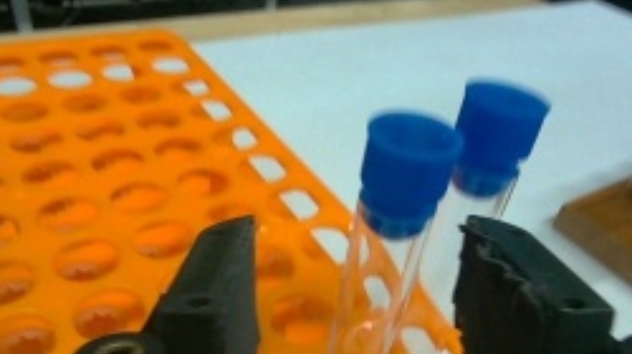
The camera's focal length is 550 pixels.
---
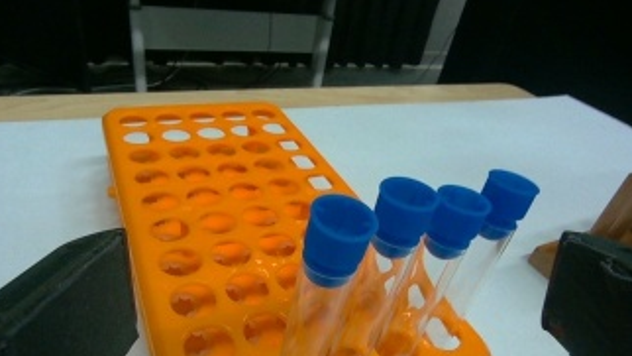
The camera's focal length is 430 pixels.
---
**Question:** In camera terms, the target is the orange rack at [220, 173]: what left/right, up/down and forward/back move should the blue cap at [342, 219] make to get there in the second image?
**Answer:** 0.055 m to the left, then 0.029 m up, then 0.136 m forward.

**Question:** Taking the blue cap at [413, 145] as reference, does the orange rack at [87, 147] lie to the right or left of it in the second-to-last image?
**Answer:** Left.

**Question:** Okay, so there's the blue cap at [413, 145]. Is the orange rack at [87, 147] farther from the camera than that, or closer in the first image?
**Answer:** Farther.

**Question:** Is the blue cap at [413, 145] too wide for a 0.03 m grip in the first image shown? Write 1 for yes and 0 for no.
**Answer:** 0

